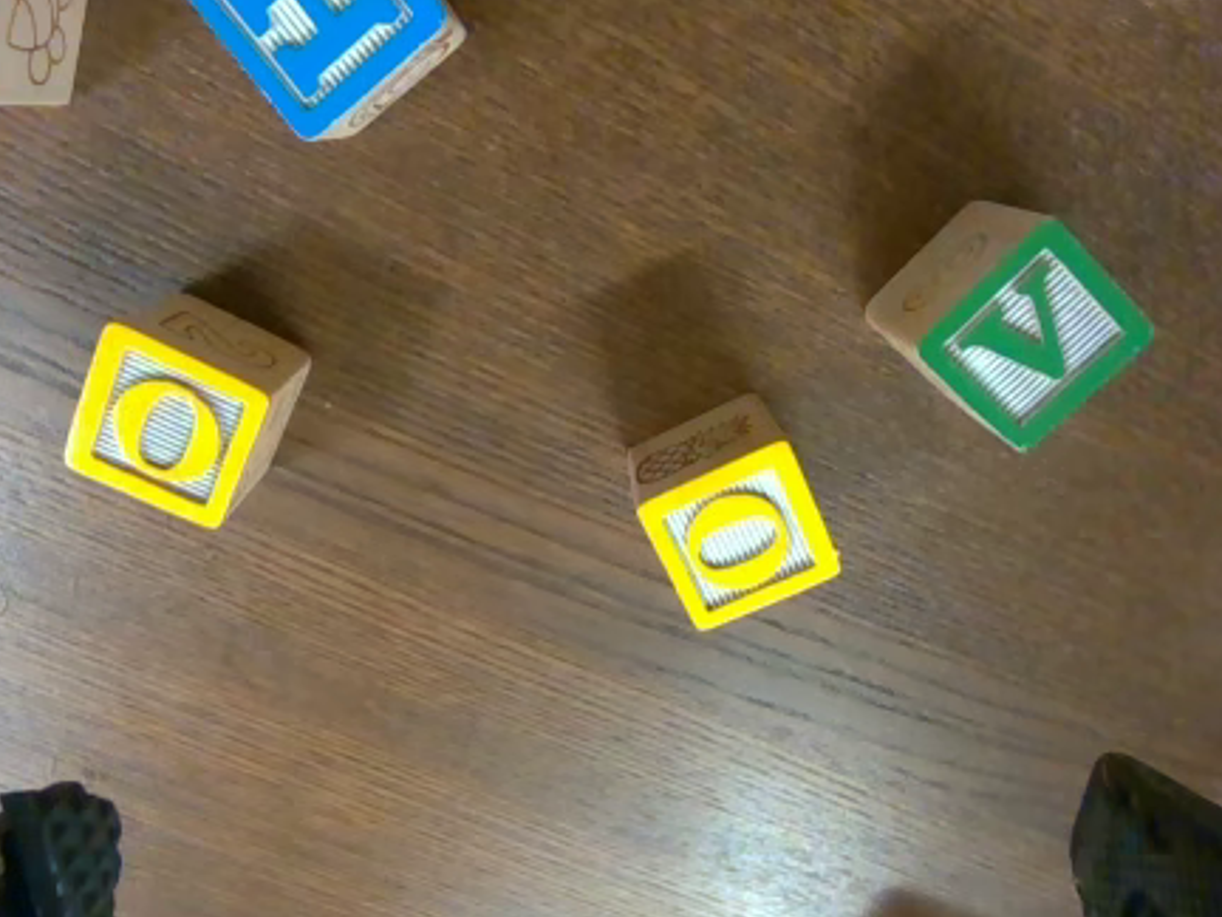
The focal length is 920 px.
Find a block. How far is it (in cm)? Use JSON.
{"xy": [1002, 309], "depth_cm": 15.3}
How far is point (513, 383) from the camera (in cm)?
19.1
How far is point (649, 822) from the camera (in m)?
0.236
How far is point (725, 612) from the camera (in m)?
0.177
